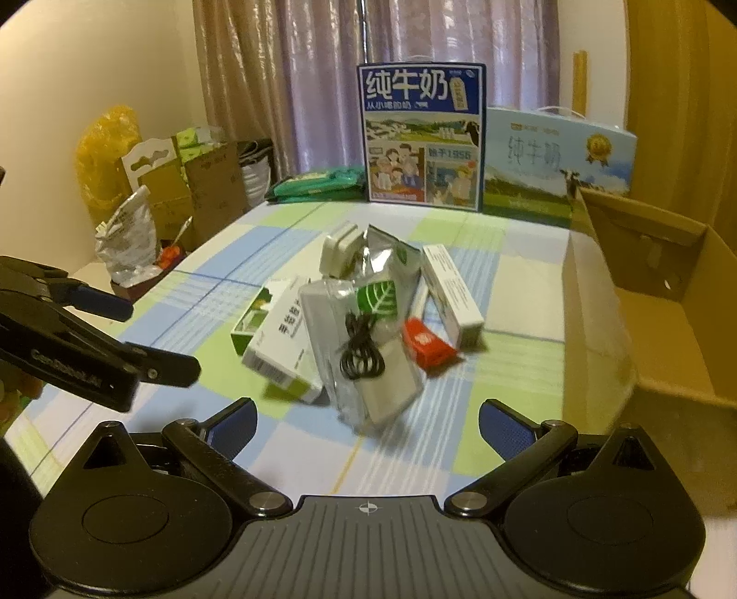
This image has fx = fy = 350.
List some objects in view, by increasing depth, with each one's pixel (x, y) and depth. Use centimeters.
coiled black cable: [361, 357]; 22.2 cm
small white box: [280, 350]; 28.0 cm
red packet: [429, 351]; 30.8 cm
small white box: [463, 321]; 31.3 cm
white green box: [246, 327]; 33.7 cm
small white box: [341, 247]; 41.2 cm
blue milk carton box: [534, 160]; 48.8 cm
blue milk carton box: [423, 124]; 52.5 cm
green plastic package: [340, 184]; 64.7 cm
silver plastic bag: [127, 244]; 98.9 cm
yellow plastic bag: [102, 182]; 112.0 cm
open cardboard box: [213, 193]; 119.2 cm

